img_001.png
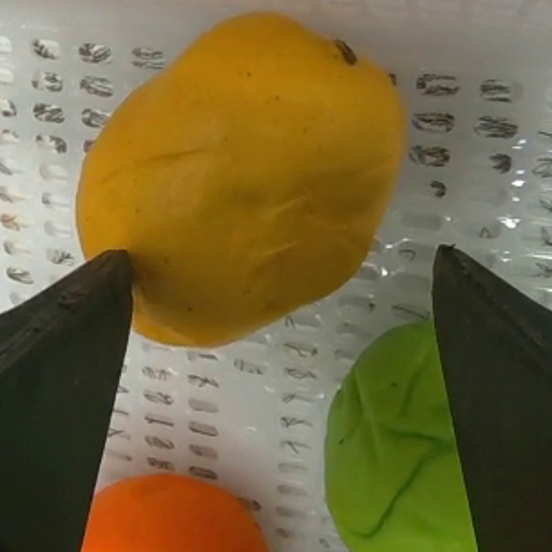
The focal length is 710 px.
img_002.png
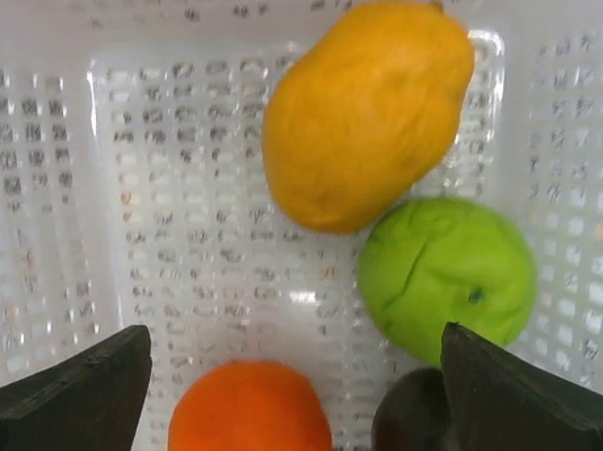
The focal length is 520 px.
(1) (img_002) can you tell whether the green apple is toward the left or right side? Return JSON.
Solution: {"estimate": "right"}
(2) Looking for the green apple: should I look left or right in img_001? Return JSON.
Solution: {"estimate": "right"}
